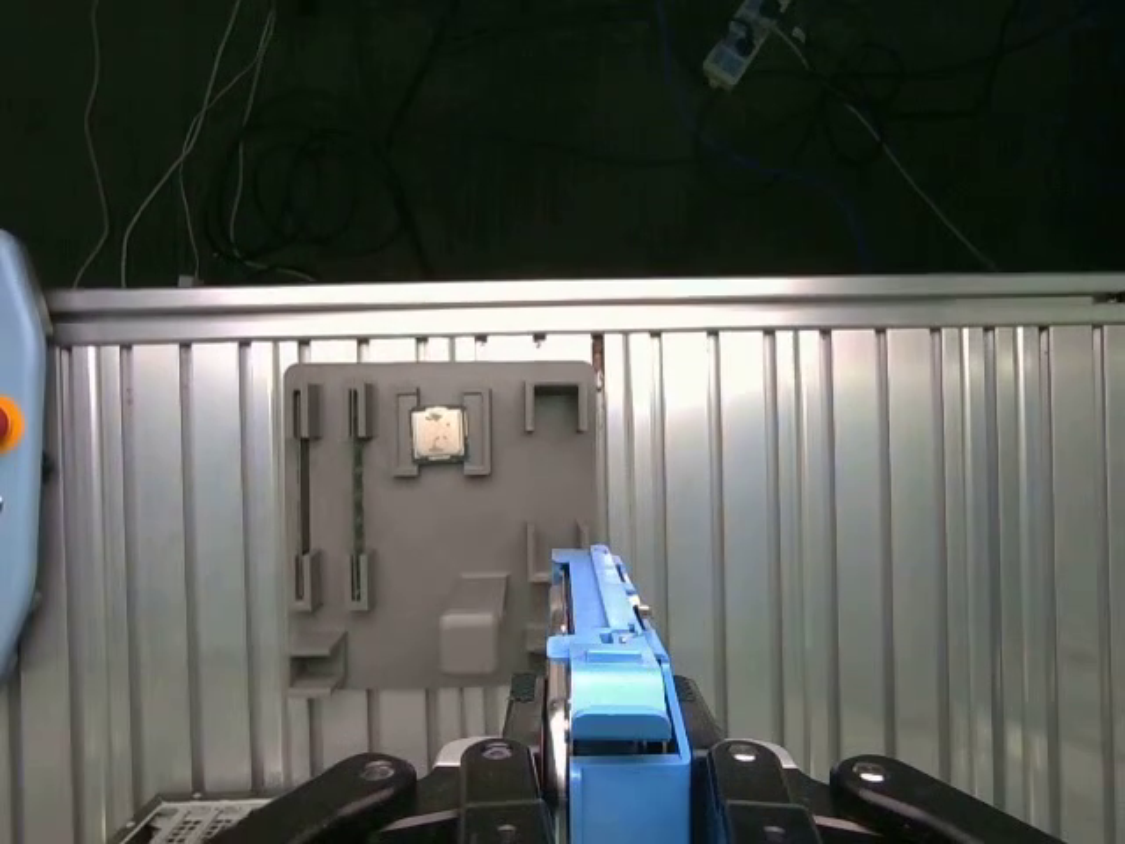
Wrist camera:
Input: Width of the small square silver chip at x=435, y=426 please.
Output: Probably around 34 millimeters.
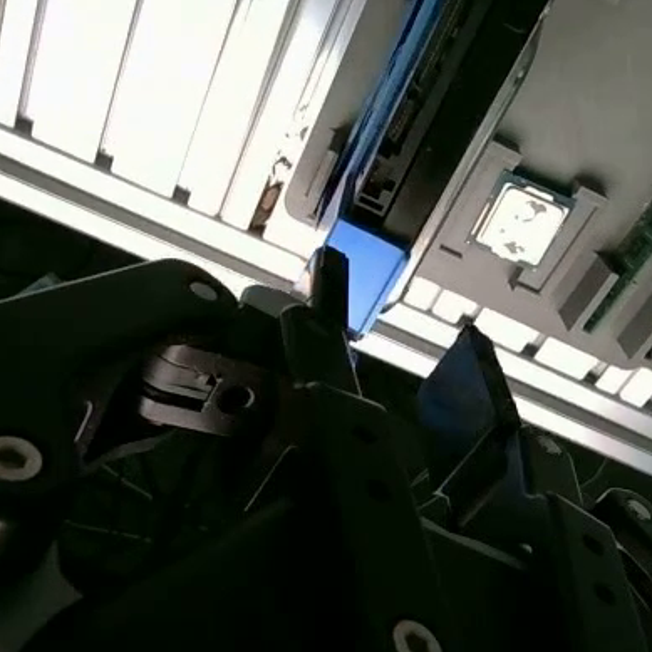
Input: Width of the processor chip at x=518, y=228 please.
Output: Probably around 34 millimeters.
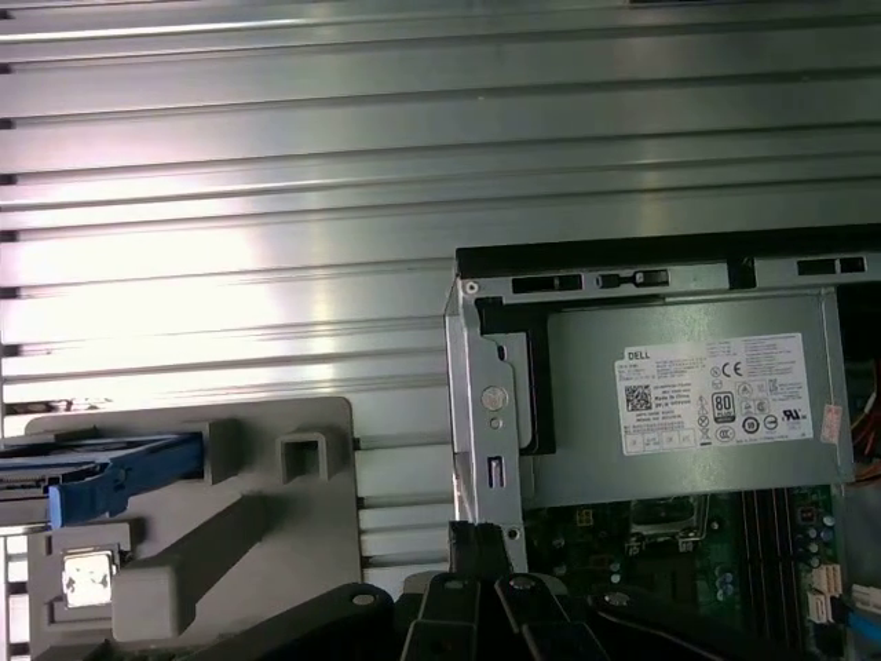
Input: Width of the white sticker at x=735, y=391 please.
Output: Probably around 42 millimeters.
